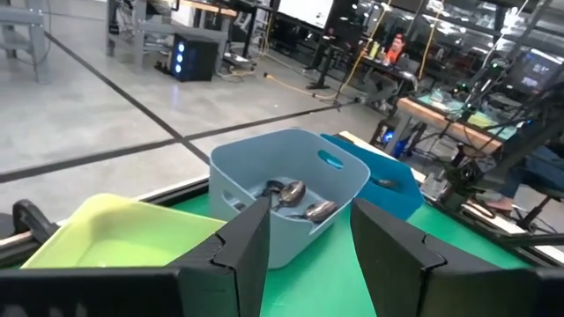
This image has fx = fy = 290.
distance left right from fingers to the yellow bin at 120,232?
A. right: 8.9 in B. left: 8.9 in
B.

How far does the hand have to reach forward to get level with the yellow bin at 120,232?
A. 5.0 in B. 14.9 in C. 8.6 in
C.

